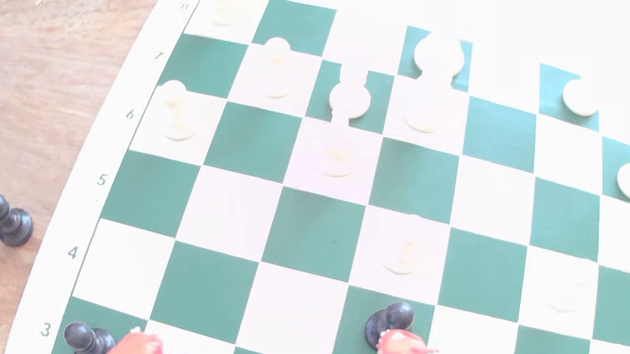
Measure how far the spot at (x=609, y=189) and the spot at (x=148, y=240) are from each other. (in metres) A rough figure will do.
approximately 0.21 metres

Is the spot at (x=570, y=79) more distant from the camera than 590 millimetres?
no

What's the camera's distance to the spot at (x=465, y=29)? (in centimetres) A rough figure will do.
approximately 30 centimetres

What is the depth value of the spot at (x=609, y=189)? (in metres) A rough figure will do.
approximately 0.27 metres

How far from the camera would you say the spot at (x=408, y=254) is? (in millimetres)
approximately 250 millimetres

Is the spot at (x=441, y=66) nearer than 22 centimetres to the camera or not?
no

